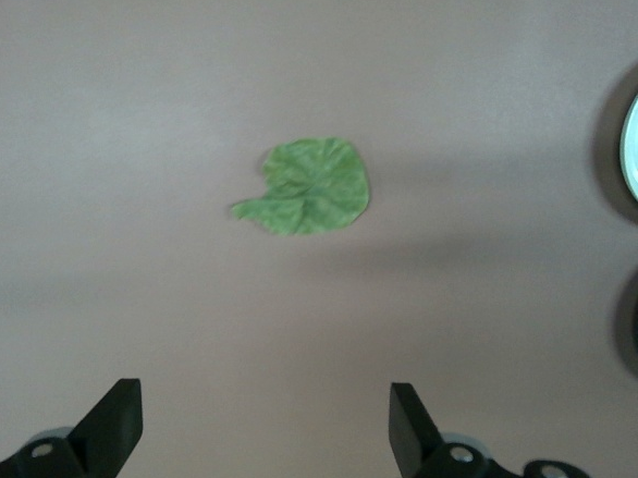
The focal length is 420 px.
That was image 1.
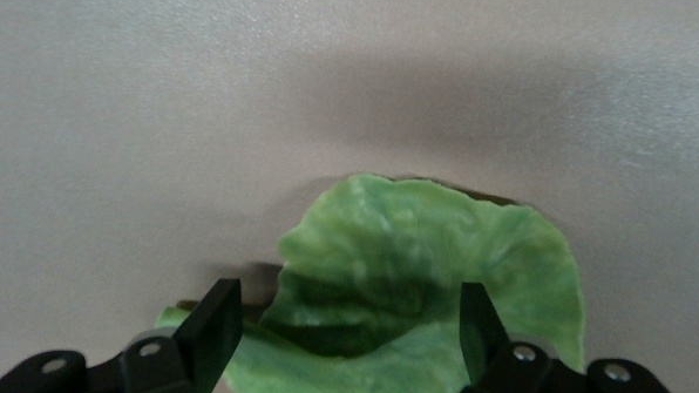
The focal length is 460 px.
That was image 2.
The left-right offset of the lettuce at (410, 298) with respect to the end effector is 2.1cm to the right.
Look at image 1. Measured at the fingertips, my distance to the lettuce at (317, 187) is 31.5cm.
